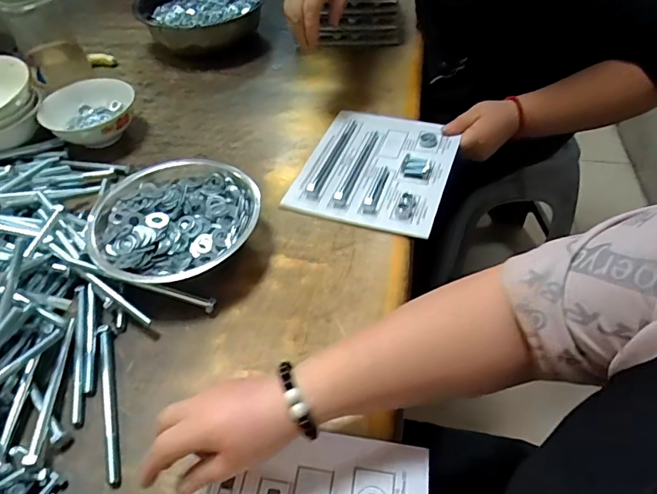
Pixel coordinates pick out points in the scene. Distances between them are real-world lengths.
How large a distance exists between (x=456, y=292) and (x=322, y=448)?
0.562 feet

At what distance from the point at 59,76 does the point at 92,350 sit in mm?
498

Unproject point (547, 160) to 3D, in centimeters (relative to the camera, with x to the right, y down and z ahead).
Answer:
(44.7, -17.7, 98.0)

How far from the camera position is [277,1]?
1031mm

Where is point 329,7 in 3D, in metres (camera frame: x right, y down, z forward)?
(0.002, -0.411, 0.823)

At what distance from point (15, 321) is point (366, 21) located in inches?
29.04

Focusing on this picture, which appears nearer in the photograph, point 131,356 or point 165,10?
point 131,356

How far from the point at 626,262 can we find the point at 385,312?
25.8cm

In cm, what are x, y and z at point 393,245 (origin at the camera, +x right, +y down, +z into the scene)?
(7.5, -0.2, 55.1)

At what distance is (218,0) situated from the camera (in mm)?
973

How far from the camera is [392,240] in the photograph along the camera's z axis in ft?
1.819

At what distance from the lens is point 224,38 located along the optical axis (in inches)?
33.56

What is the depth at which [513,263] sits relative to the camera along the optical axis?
33.7 centimetres

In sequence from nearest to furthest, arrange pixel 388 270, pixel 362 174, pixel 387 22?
pixel 388 270, pixel 362 174, pixel 387 22

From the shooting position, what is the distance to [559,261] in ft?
0.989

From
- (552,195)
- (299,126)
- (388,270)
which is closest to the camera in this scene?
(388,270)

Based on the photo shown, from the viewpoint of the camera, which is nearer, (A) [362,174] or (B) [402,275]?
(B) [402,275]

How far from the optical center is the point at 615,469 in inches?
9.16

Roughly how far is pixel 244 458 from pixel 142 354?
20.1cm

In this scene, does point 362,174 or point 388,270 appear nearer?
point 388,270

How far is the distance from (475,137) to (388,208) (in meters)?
0.188

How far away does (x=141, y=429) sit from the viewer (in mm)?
424

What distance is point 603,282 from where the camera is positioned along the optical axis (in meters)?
0.266
